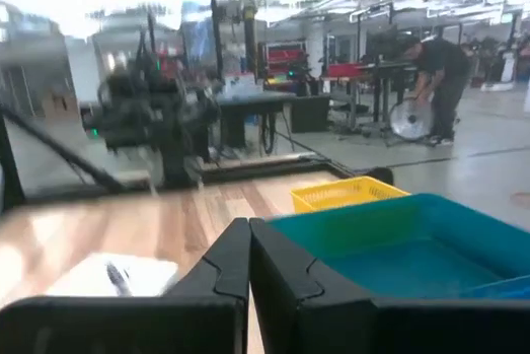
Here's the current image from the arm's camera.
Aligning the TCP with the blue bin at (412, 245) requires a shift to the right.
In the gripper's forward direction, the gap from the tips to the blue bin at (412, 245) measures 29 cm.
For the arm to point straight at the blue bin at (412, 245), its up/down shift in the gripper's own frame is 19 cm down.
